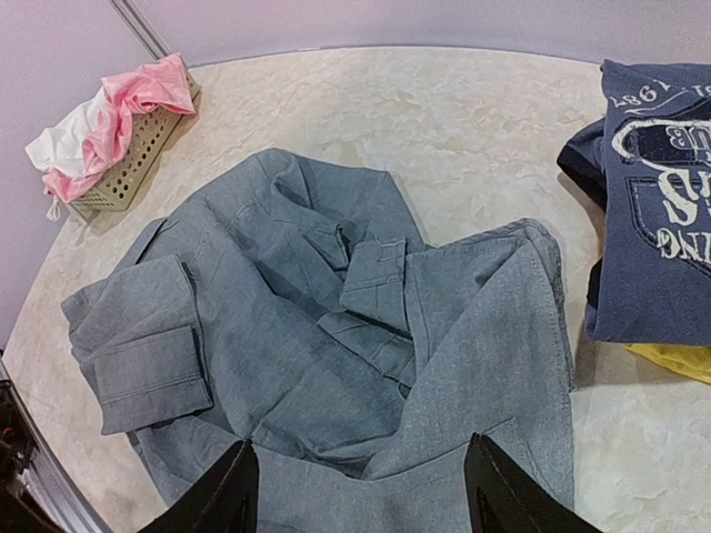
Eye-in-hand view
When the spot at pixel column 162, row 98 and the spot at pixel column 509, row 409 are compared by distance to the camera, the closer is the spot at pixel column 509, row 409.
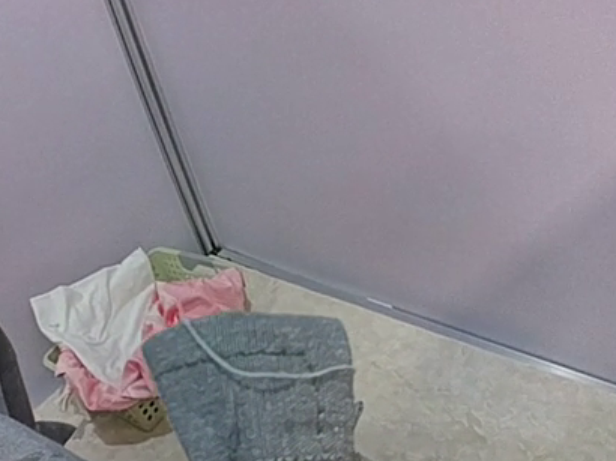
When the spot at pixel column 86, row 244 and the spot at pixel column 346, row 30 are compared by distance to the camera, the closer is the spot at pixel column 346, row 30.
